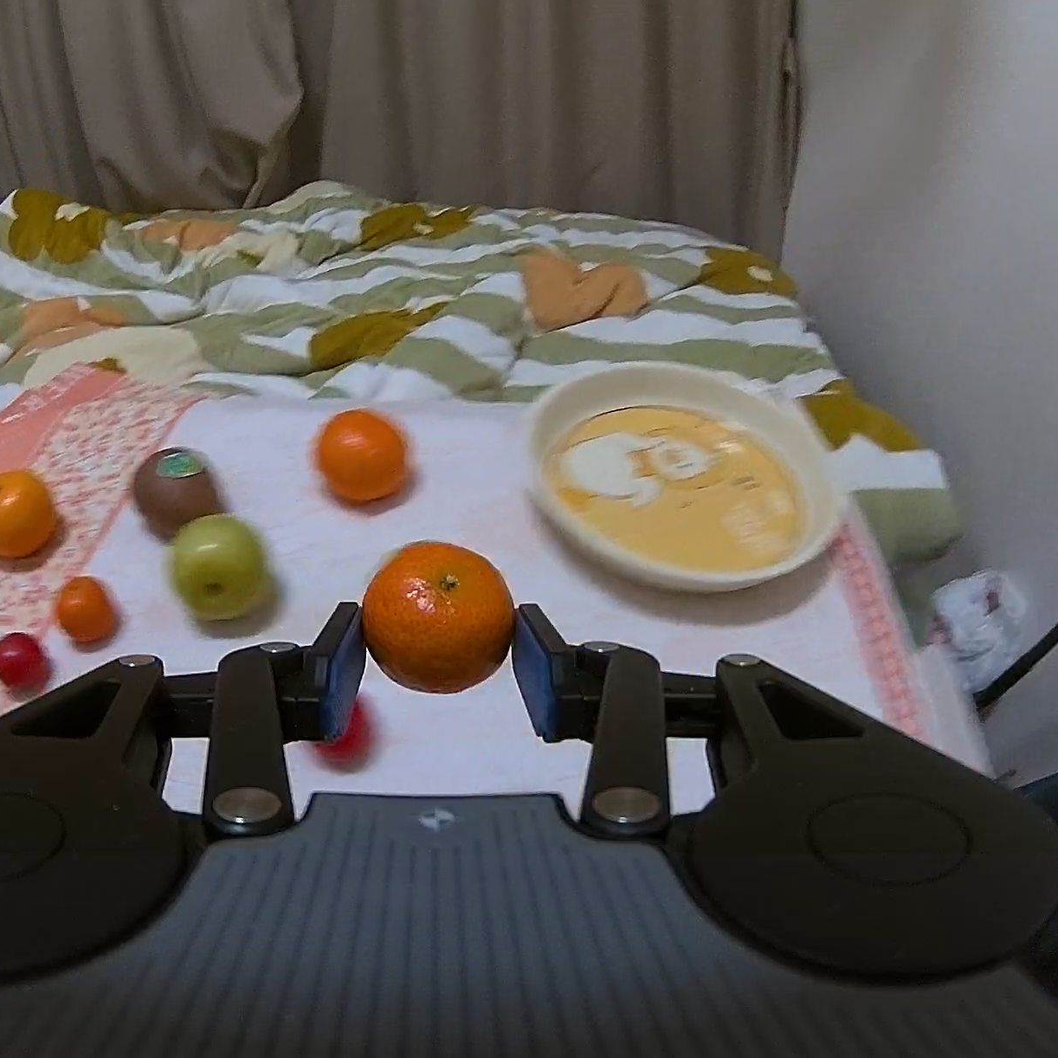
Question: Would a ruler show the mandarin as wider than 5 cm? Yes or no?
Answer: No

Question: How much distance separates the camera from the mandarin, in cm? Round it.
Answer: 13 cm

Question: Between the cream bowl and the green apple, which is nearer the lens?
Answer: The green apple

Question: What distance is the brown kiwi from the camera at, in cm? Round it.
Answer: 35 cm

